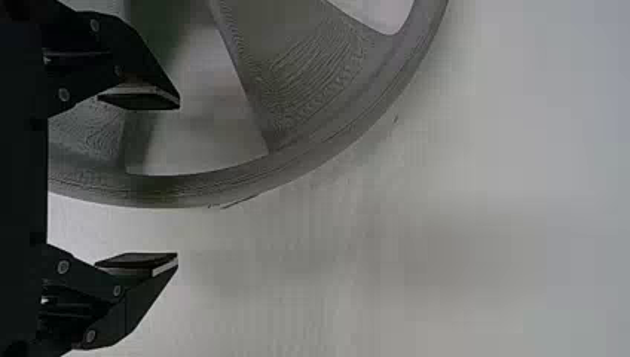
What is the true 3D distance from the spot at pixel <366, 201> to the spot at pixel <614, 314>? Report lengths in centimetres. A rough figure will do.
18
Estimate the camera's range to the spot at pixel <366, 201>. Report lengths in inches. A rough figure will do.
8
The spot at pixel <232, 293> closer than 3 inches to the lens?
No.
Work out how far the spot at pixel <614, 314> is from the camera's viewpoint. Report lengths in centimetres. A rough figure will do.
21
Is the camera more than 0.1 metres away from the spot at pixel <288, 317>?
Yes.
